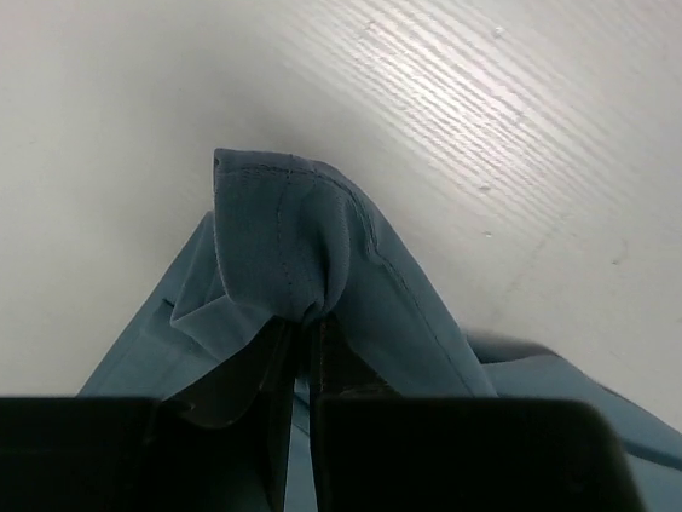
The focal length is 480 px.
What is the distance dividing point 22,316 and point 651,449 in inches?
12.38

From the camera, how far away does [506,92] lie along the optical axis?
195 millimetres

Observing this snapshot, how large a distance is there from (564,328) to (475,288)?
1.81 inches

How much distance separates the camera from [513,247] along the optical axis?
8.35 inches

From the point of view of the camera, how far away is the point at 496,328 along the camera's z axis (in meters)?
0.222

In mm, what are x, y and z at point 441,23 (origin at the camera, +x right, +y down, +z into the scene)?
(39, -91, 188)

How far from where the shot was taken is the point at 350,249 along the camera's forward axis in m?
0.149

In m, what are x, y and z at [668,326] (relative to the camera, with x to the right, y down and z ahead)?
(0.149, 0.032, 0.220)

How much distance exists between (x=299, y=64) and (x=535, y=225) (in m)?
0.121

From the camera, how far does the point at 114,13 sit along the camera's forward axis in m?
0.191

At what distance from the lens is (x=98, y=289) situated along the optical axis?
225mm

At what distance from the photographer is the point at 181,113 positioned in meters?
0.201

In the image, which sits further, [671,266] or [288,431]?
[671,266]

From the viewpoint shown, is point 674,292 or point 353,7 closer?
point 353,7

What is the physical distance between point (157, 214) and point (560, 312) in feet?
0.621

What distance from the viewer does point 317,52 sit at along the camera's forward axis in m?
0.193

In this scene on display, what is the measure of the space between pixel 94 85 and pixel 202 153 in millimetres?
53

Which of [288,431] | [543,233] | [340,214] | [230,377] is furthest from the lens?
[543,233]

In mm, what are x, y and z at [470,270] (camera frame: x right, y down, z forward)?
(58, 7, 215)

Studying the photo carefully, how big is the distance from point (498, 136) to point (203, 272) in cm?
13.5

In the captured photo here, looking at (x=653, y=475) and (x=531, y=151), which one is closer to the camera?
(x=531, y=151)

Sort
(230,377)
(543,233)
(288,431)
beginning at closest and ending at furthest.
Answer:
(230,377) → (288,431) → (543,233)

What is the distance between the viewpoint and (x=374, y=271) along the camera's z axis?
15.8 centimetres
